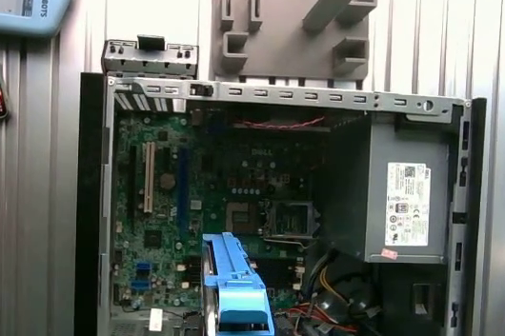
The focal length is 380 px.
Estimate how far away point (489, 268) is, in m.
0.529
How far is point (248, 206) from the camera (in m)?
0.481
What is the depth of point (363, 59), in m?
0.459
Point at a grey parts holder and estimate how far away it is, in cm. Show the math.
Position in the image: (291, 15)
Endpoints: (212, 16), (366, 19)
Size in the image = √((366 − 212)² + (19 − 16)²) = 154 px
Real size ≈ 20.3 cm
Distance from the camera = focal length × real size / size in the image = 380 × 20.3 / 154 = 50.1 cm
